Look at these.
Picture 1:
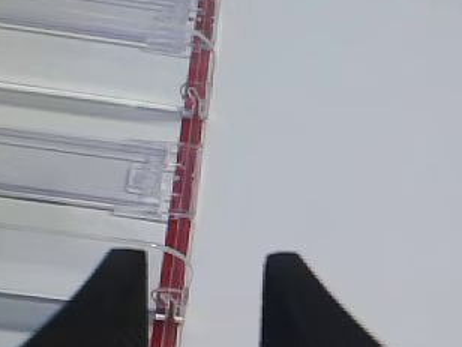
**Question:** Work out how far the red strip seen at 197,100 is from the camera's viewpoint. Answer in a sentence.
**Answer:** The red strip seen at 197,100 sits 0.367 metres from the camera.

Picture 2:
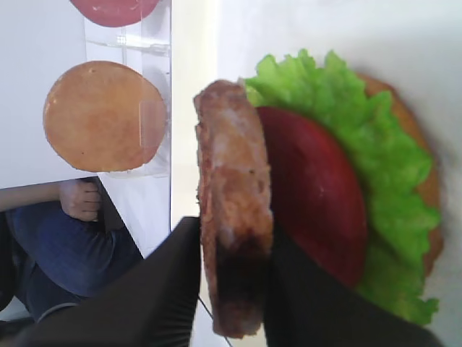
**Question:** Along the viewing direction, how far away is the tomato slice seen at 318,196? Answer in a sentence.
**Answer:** Seen from the camera, the tomato slice seen at 318,196 lies at a depth of 0.113 metres.

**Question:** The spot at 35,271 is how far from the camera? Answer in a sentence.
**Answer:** The z-distance from the camera to the spot at 35,271 is 0.986 metres.

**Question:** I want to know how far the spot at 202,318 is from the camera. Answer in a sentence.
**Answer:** The distance between the lens and the spot at 202,318 is 0.303 metres.

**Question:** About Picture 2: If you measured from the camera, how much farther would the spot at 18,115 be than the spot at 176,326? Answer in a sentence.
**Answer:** Behind the spot at 176,326, at a greater camera distance, sits the spot at 18,115, by 0.575 metres.

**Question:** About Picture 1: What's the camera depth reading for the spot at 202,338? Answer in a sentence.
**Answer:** Looking through the camera, the spot at 202,338 is about 0.300 metres away.

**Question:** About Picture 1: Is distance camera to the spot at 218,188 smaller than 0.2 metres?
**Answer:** No.

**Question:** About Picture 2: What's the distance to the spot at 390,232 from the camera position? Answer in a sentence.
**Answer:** Relative to the camera, the spot at 390,232 sits at a depth of 0.106 metres.

